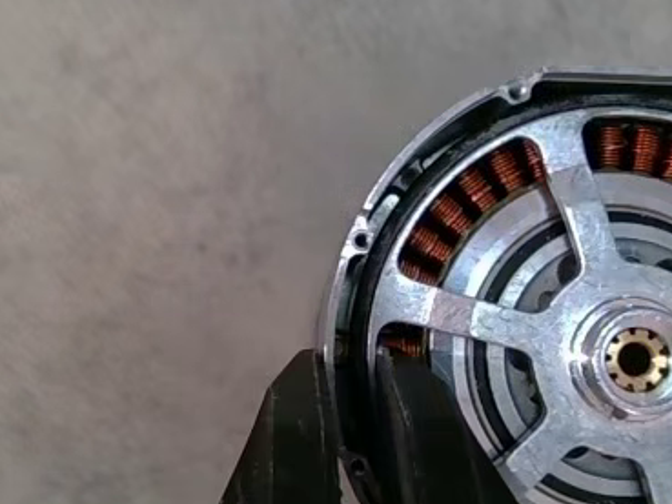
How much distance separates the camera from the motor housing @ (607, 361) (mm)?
94

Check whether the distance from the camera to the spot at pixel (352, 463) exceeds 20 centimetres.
No.

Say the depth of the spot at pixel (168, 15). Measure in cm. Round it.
12

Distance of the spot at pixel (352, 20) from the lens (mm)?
138

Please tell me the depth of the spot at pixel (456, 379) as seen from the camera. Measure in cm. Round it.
10

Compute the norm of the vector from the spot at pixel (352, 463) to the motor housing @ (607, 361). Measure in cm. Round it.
4

